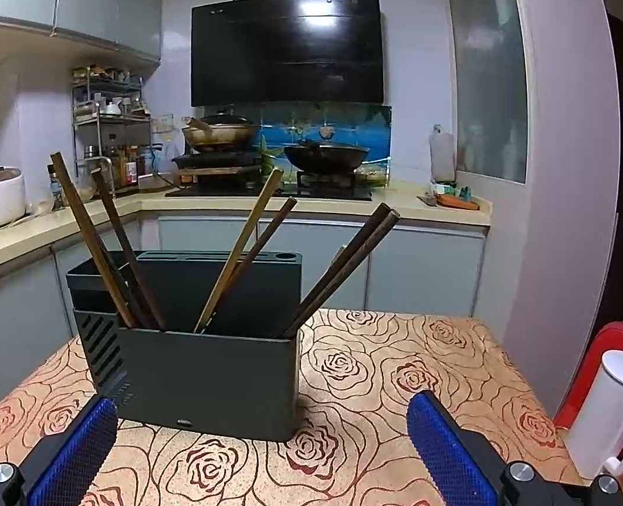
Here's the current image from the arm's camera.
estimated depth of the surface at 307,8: 131 centimetres.
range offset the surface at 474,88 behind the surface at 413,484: 93 centimetres.
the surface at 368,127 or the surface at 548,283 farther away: The surface at 368,127.
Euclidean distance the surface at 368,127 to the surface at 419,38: 53 centimetres.
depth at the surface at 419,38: 141 centimetres.
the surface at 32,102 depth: 97 centimetres.
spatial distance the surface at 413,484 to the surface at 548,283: 79 centimetres.
